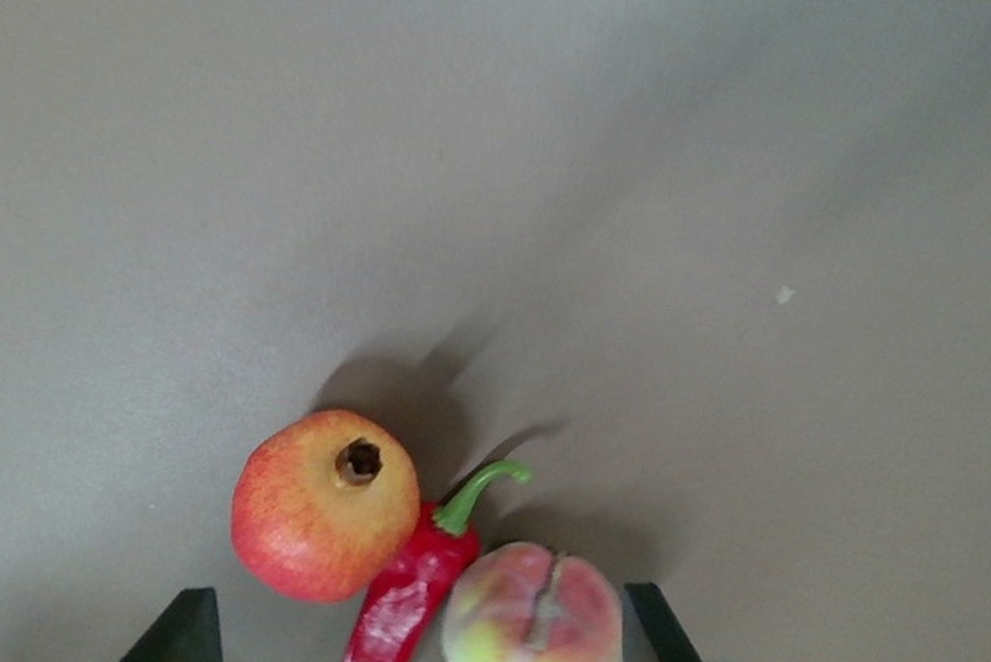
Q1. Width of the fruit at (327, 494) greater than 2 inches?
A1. yes

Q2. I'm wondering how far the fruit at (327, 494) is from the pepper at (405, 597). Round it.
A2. 3 inches

